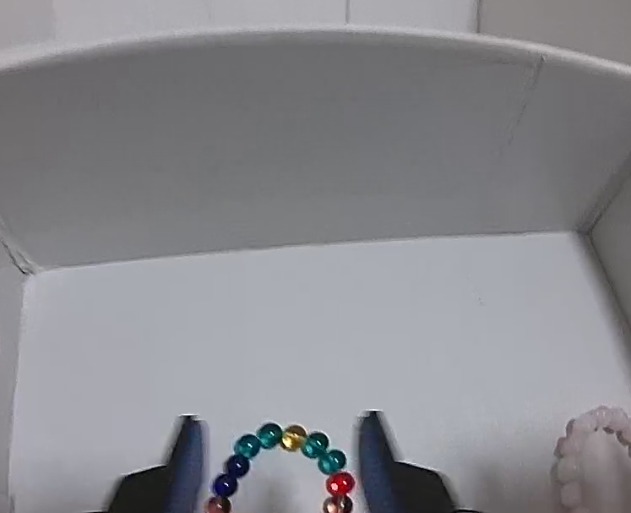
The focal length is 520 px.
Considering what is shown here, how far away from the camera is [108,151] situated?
0.188 m

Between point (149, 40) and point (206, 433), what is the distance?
152mm

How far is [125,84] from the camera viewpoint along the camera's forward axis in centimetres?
16.7

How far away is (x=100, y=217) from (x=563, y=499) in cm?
24.3

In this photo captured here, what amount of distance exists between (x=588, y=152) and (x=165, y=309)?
0.224m

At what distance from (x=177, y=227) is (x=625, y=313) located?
0.819 ft

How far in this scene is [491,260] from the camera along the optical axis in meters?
0.271

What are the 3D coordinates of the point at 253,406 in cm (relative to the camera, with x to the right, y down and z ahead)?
(-2.6, 6.2, 21.0)

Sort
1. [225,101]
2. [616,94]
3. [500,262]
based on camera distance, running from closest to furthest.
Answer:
1. [225,101]
2. [616,94]
3. [500,262]

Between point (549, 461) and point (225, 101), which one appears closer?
point (225, 101)

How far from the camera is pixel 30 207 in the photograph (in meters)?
0.199

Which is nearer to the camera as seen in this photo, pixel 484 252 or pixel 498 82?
pixel 498 82

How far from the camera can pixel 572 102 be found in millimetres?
209

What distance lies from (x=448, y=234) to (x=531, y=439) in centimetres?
11.6

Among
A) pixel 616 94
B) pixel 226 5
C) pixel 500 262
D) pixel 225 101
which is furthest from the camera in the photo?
pixel 226 5

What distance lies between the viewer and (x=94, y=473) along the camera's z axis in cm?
18.4

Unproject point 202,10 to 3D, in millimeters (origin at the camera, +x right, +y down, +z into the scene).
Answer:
(-82, -187, 354)

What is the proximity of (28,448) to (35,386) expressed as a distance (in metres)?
0.029

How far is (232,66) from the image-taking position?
17.2cm

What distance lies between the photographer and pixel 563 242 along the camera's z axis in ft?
0.944

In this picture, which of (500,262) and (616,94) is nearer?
(616,94)

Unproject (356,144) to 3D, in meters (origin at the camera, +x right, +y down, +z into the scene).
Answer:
(0.017, -0.047, 0.213)

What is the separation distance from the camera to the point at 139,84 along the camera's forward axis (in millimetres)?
168
